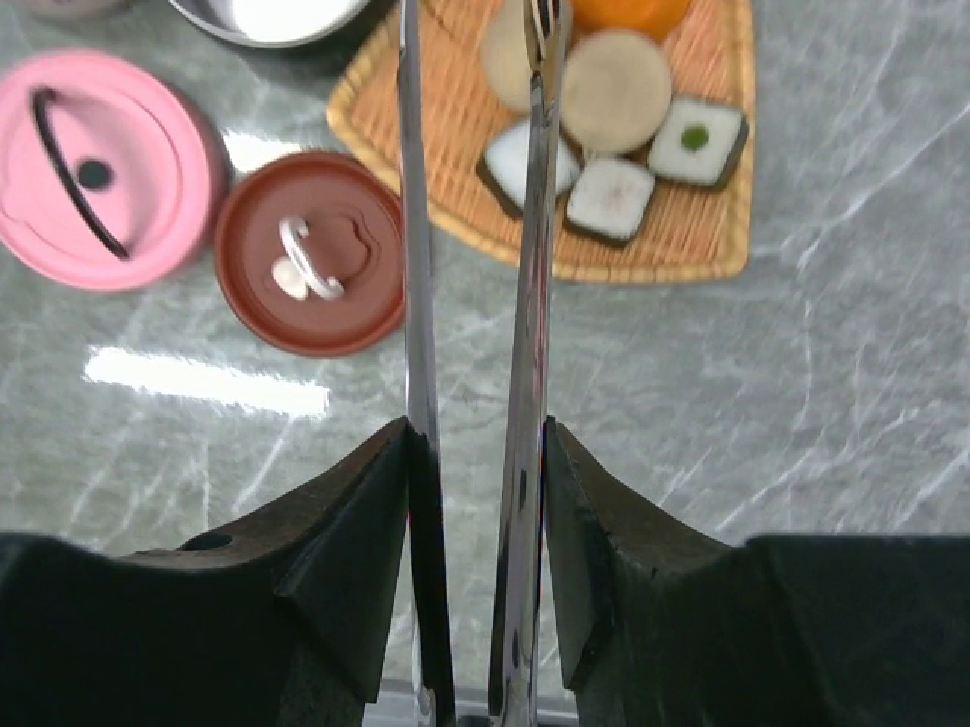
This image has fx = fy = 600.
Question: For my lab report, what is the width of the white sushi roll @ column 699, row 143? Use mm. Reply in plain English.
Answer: About 42 mm across.

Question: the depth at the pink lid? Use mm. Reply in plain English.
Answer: Roughly 312 mm from the viewpoint.

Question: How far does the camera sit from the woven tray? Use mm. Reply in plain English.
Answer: The depth is 330 mm.

